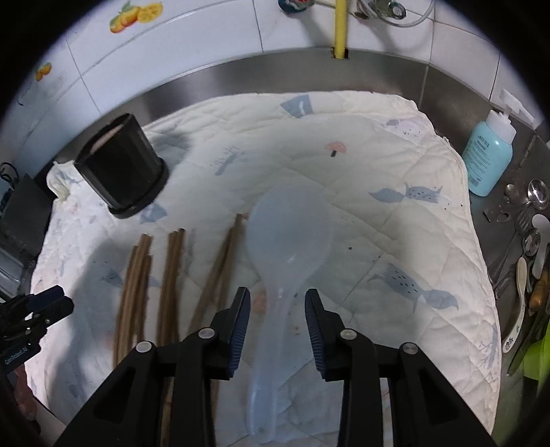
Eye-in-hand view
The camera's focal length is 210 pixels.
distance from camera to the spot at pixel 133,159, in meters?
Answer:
0.200 metres
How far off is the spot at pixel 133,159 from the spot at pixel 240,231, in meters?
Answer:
0.165 metres
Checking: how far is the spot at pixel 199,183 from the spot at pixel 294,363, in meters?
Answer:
0.223 metres
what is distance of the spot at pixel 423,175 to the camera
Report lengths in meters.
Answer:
0.194 metres
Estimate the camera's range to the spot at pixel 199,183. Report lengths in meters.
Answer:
0.246 metres
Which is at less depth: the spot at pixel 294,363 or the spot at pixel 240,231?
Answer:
the spot at pixel 294,363
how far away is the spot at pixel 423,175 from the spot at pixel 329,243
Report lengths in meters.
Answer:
0.148 metres
